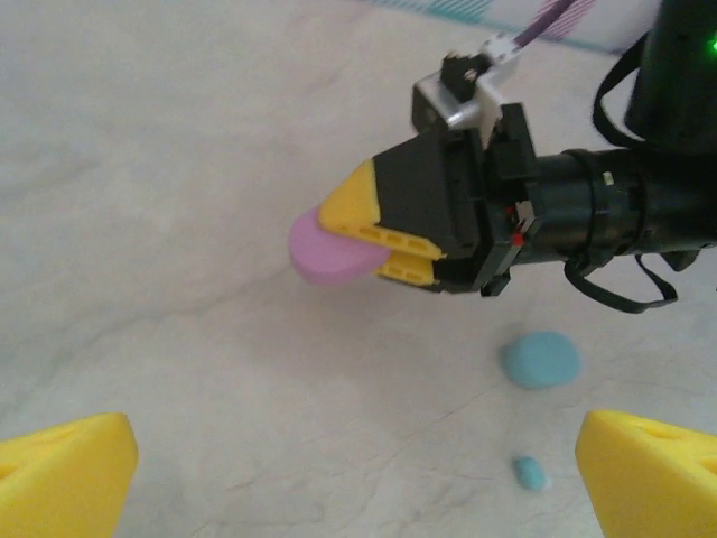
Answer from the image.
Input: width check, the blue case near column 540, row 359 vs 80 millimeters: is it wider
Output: No.
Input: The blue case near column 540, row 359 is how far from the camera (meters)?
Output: About 0.33 meters.
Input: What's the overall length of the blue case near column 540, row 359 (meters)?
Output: around 0.06 meters
